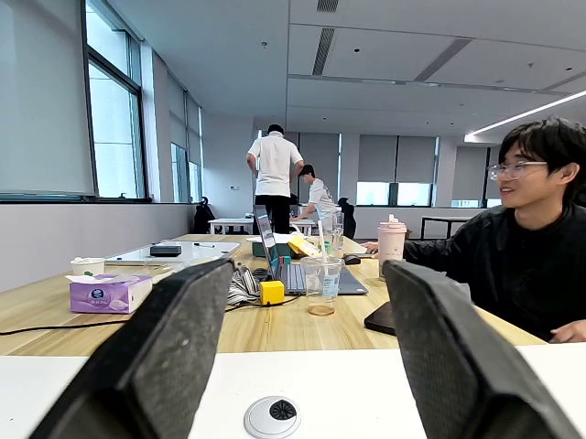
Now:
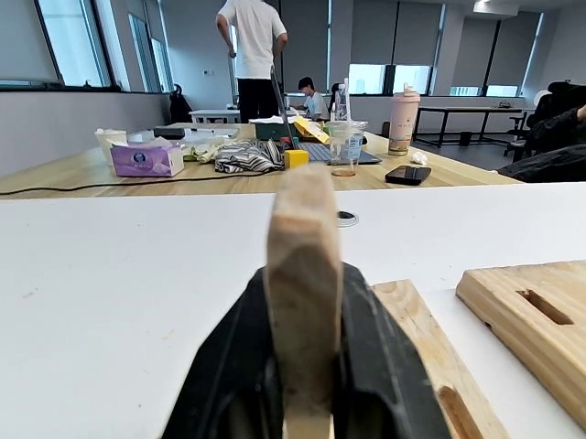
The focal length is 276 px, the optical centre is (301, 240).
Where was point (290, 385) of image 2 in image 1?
moved
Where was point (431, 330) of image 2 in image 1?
out of view
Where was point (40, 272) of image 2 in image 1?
out of view
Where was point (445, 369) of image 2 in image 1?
out of view
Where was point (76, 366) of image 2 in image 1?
out of view
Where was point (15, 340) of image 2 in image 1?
out of view
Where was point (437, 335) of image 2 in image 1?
out of view
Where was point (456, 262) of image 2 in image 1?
out of view
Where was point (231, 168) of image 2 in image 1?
hidden
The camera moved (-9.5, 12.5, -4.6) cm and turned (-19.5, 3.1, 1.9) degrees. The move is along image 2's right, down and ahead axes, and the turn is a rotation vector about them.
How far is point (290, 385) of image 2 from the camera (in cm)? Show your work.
Match in image 1: it moved, so can't triangulate
Depth ≈ 6.5 cm
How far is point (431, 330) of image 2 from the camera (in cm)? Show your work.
Match in image 1: out of view, so can't triangulate
Depth ≈ 16.0 cm
